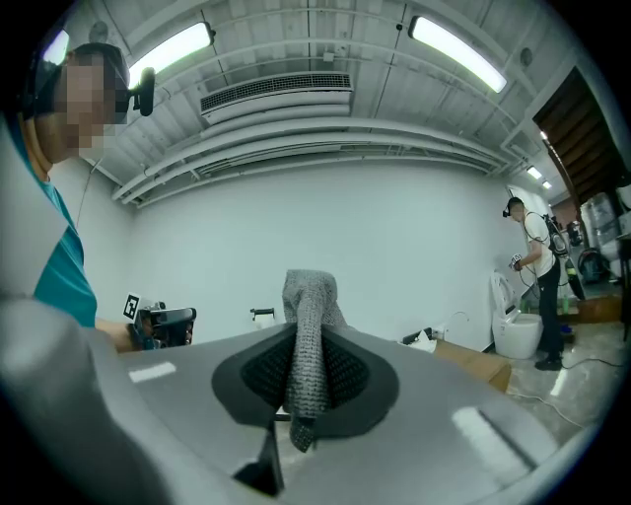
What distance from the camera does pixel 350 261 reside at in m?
1.25

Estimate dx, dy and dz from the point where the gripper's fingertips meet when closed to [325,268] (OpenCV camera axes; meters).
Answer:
(0.121, 0.117, 1.133)

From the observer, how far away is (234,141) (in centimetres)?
114.6

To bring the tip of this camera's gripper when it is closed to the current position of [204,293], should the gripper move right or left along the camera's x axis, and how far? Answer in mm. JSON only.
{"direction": "left", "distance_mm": 1005}

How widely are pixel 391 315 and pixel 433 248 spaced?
782 millimetres

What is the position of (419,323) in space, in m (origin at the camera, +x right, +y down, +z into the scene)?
(0.949, 0.660, 1.072)

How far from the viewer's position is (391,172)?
4.853 ft

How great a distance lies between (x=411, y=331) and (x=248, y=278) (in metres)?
1.50

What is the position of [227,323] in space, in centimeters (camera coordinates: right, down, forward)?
(-74.2, 65.2, 112.1)

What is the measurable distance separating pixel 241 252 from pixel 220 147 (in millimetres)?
1080

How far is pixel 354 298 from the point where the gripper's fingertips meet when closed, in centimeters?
117.4

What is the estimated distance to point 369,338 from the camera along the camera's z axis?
7.9cm

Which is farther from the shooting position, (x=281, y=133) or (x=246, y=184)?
(x=246, y=184)

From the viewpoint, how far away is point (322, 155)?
1454 mm

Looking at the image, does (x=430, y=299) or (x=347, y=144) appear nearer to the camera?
(x=430, y=299)

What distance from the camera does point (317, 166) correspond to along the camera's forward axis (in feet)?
5.01

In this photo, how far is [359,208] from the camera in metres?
1.37

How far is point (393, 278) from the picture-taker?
1192 mm

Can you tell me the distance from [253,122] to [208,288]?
1.54 metres

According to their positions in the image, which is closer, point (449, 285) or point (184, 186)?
point (449, 285)

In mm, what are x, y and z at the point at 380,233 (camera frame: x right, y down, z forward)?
(625, -141, 1301)

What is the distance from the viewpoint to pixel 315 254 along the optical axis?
127.1 centimetres

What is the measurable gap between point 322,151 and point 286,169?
0.45 m

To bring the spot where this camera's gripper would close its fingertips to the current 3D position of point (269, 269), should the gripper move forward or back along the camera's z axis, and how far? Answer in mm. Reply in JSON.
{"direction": "forward", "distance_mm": 1138}

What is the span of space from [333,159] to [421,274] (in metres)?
1.43
